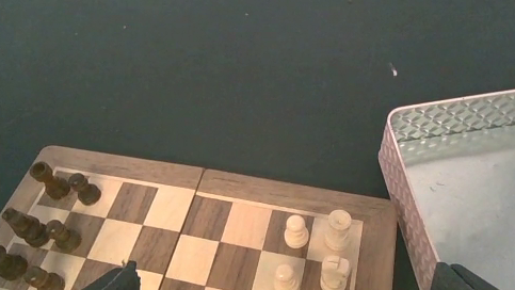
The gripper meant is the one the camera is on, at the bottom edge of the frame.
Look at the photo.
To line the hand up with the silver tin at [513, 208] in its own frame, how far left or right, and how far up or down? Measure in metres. Right: 0.169 m, down: 0.103 m.
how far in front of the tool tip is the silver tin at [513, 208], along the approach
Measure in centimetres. 18.4 cm.
